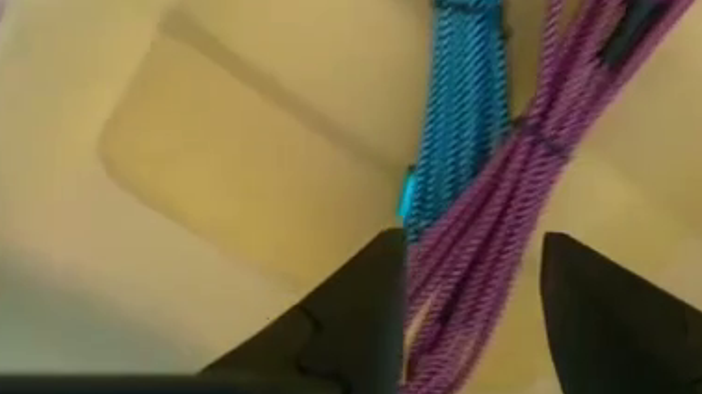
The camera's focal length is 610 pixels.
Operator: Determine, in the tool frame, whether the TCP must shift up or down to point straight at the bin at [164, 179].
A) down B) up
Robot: A
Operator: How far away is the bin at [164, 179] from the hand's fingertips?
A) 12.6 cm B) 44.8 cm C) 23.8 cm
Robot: A
